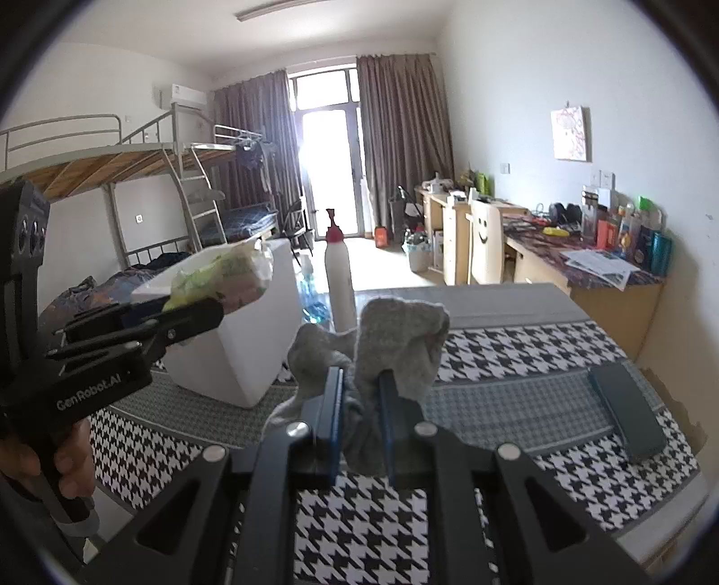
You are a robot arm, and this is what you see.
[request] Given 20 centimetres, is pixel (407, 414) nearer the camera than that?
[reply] yes
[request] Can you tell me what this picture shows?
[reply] Grippers hold a grey cloth and a plastic packet over a table with a black-and-white patterned cover, in a room with bunk beds, desks and a bright glass door.
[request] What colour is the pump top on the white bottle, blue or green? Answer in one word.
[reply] Red
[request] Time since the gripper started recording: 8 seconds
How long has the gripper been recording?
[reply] The gripper has been recording for 8 seconds.
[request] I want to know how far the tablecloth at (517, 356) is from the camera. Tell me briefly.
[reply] It's 33.9 centimetres away.
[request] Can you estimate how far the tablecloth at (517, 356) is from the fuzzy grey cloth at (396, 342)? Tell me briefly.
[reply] Roughly 30.5 centimetres.
